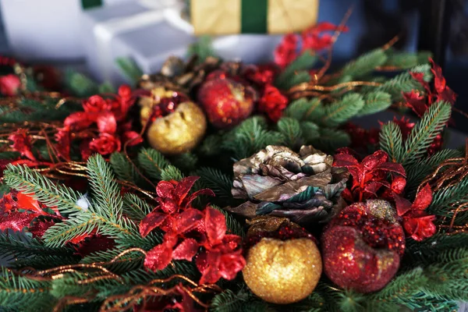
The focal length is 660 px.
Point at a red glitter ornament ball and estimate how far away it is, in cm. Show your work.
Location: (363, 246)
Opposite edges: (346, 288), (381, 200)
Size in pixels = √((381 - 346)² + (288 - 200)²) = 95 px
Actual size ≈ 7.4 cm
Distance from the camera = focal length · actual size / size in pixels = 660 · 7.4 / 95 = 51.4 cm
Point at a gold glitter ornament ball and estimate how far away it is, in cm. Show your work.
Location: (283, 269)
Opposite edges: (243, 276), (321, 263)
Size in pixels = √((321 - 243)² + (276 - 263)²) = 79 px
Actual size ≈ 6.1 cm
Distance from the camera = focal length · actual size / size in pixels = 660 · 6.1 / 79 = 51.0 cm
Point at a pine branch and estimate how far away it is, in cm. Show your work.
Location: (42, 189)
Opposite edges: (5, 171), (82, 209)
Size in pixels = √((82 - 5)² + (209 - 171)²) = 86 px
Actual size ≈ 7.5 cm
Distance from the camera = focal length · actual size / size in pixels = 660 · 7.5 / 86 = 57.6 cm
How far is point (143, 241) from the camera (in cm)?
56.0
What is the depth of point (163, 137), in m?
0.687
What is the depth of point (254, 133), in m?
0.664
